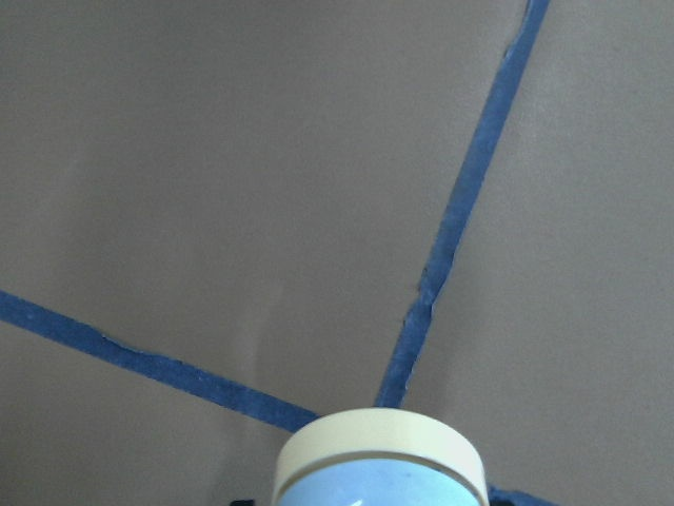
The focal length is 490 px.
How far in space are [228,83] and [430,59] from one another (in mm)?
80

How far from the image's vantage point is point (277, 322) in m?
0.19

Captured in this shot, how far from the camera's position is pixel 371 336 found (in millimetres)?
189

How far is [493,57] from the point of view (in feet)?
0.64

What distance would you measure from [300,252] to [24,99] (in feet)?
0.39

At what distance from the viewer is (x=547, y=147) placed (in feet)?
0.64

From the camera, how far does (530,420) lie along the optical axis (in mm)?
192

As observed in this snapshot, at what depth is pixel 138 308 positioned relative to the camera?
0.601ft

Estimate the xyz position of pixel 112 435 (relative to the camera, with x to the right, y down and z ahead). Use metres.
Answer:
(-0.084, 0.067, 0.181)

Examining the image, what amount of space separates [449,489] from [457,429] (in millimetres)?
72

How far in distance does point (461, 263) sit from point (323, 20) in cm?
10.9

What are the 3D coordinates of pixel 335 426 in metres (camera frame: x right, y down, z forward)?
(-0.001, 0.045, 0.129)

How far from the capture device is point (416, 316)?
0.19 m

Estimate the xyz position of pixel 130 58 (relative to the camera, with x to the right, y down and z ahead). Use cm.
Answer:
(-7.9, -7.5, 18.5)

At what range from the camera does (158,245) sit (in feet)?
0.60

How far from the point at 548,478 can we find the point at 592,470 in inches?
0.72

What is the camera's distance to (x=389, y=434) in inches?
4.93

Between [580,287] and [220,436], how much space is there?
152 millimetres
